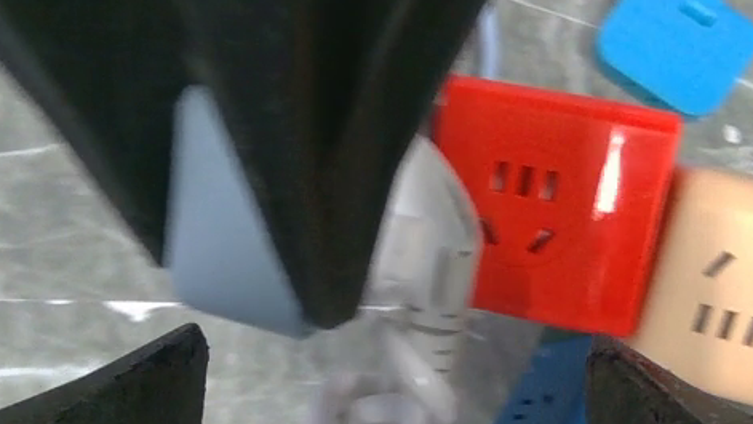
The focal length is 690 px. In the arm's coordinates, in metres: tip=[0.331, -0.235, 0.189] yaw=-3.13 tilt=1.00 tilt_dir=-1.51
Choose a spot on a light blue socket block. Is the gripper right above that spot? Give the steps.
Light blue socket block: at (677, 47)
Spot straight below the gripper: (395, 344)
Error right in the image ≈ 0.107 m
Error up in the image ≈ 0.135 m
Image right, in the arm's axes = (cos(yaw), sin(yaw)) = (cos(-3.13), sin(-3.13)) = (-1.000, -0.012)
Image up, in the arm's axes = (-sin(yaw), cos(yaw)) = (0.012, -1.000)
Move = error right × image right + error up × image up = 0.107 × (-1.000, -0.012) + 0.135 × (0.012, -1.000) = (-0.105, -0.136) m
Goal = tip + move = (0.331, -0.235) + (-0.105, -0.136) = (0.226, -0.371) m
Distance to move = √((-0.105)² + (-0.136)²) = 0.172 m
Lined up (within 0.02 m)? 0.172 ≥ 0.02, so no
